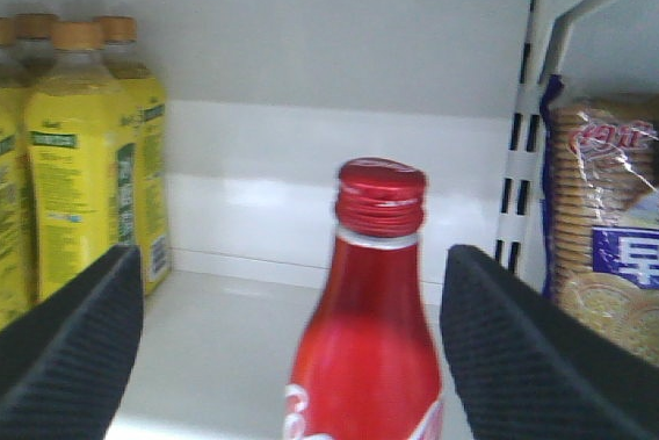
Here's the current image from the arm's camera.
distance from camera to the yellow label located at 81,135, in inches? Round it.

14

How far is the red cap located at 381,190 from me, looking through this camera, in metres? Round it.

0.16

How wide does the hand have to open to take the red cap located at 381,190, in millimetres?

24

